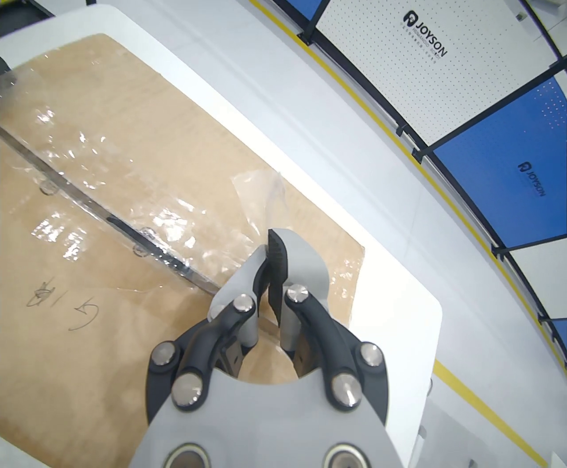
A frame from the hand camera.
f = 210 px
Prompt: Distance of the box at 132,133 from the lens, in cm?
Response: 15.4 cm

Prompt: Need to know the nearer one: pixel 175,366 or pixel 168,153.
Response: pixel 175,366

Prompt: Depth comparison between pixel 290,294 and pixel 67,121: which is farther?
Response: pixel 67,121

Prompt: What's the 3D distance pixel 502,232 to the box at 132,133, in cm?
Response: 314.2 cm

Prompt: Ranking pixel 193,284 and pixel 502,232 by distance from the camera, which comes out farther?
Response: pixel 502,232

Prompt: Less than 4.9 cm from the camera: is that where pixel 172,359 is?
Response: no

